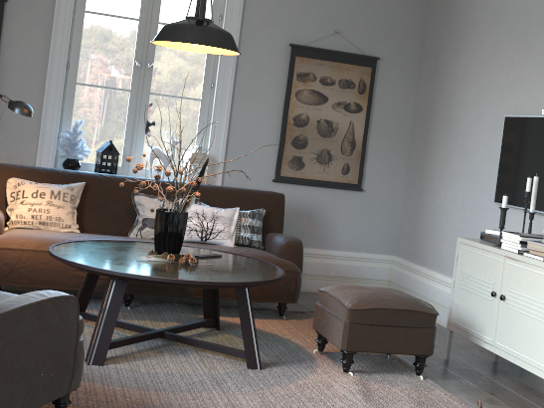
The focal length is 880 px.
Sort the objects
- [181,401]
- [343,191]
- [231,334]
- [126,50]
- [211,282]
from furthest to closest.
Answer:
[343,191], [126,50], [231,334], [211,282], [181,401]

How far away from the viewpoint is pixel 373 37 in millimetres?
7330

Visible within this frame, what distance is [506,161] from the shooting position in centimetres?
589

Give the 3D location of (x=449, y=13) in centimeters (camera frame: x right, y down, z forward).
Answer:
(143, -153, 699)

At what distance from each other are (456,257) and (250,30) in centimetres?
270

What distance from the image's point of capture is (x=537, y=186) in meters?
5.16

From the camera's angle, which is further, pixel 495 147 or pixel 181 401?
pixel 495 147

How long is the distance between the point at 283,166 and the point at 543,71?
7.78 ft

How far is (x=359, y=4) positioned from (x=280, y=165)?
1.50m

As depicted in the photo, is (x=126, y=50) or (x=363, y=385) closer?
(x=363, y=385)

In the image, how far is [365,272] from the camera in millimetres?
7480

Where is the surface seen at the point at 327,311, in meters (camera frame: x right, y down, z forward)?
(0.31, 0.60, 4.97)

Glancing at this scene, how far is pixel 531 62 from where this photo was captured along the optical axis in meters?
5.76

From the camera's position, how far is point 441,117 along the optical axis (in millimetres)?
6971

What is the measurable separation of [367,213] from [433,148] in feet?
2.71

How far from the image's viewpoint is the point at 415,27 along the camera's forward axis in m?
7.42

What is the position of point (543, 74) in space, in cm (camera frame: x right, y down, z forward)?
(175, -84, 561)

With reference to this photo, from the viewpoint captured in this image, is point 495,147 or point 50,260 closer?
point 50,260

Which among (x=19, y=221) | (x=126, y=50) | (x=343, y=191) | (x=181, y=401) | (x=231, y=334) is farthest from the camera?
(x=343, y=191)

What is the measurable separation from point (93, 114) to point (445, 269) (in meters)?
2.94

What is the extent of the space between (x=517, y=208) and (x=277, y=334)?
5.83 ft

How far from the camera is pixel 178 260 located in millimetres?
4859

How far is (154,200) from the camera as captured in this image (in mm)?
6161
